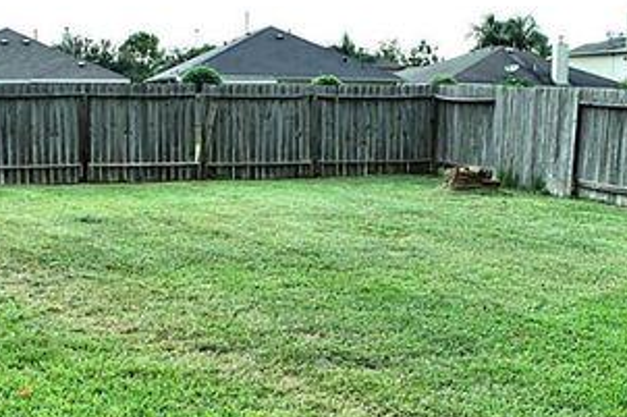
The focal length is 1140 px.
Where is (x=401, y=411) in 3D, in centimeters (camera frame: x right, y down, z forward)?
(39, 90, 496)

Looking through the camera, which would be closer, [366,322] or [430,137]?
[366,322]

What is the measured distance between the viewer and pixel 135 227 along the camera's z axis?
11.0 m

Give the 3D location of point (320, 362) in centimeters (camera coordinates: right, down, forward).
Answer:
(4, 79, 583)

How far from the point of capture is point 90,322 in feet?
22.0

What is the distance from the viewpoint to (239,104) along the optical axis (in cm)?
1724

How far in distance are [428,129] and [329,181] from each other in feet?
8.21

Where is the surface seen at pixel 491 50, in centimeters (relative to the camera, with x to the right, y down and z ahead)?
(731, -648, 4707)

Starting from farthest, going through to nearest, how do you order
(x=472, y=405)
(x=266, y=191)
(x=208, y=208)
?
(x=266, y=191), (x=208, y=208), (x=472, y=405)

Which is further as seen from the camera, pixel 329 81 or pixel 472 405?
pixel 329 81

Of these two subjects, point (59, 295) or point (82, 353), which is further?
point (59, 295)

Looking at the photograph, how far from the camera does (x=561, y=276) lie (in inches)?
331

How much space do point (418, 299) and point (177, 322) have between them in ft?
5.48

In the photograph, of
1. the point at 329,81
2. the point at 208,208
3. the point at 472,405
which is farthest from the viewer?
the point at 329,81

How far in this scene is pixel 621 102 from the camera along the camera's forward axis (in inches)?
558

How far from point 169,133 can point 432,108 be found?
4.36 meters

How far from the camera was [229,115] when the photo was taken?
17178 mm

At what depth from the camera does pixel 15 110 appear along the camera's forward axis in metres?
16.1

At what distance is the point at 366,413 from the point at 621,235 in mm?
6702

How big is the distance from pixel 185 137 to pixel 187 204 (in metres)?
3.98

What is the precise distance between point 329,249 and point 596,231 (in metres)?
3.19

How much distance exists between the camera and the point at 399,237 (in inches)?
413

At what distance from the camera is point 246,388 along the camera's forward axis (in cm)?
530
